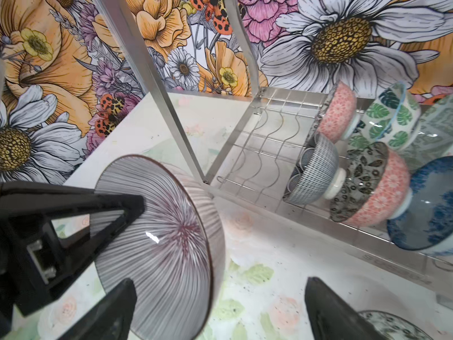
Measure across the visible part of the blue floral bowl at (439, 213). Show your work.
Real span ≈ 11.6 cm
Opposite edges: (442, 157), (442, 255)
Span in the image = 255 - 157 = 98 px
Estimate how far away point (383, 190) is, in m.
0.215
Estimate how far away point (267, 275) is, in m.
0.310
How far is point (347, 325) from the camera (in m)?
0.062
